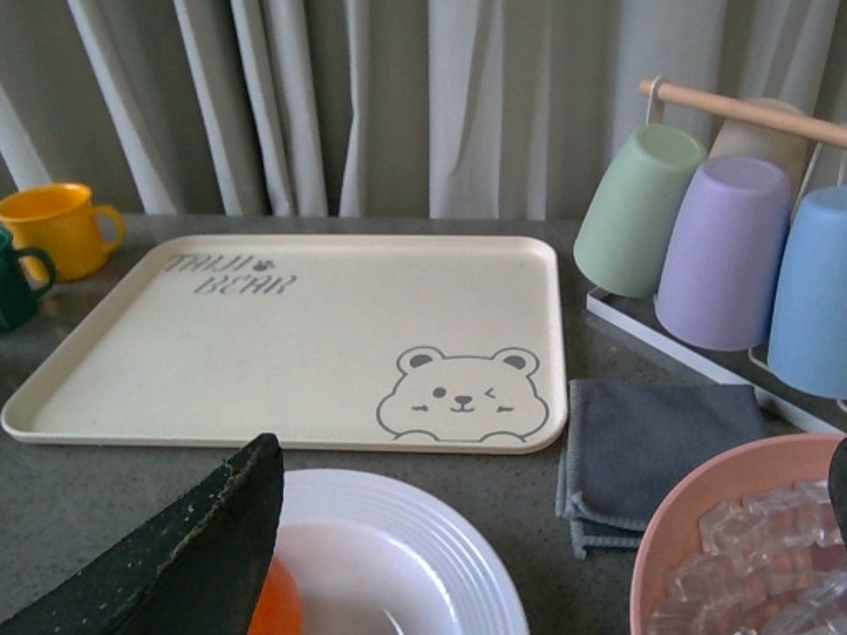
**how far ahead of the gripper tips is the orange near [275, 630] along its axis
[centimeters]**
About 9.2 cm.

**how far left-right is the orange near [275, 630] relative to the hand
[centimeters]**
Best guess: 10.2 cm left.

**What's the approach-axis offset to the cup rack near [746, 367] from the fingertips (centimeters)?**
About 30.1 cm, forward only.

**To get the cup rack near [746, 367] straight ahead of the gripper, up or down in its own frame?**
To aim directly at the cup rack near [746, 367], the end effector must shift, in its own frame, down.

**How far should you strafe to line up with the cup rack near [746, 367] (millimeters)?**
Roughly 161 mm right for the cup rack near [746, 367].

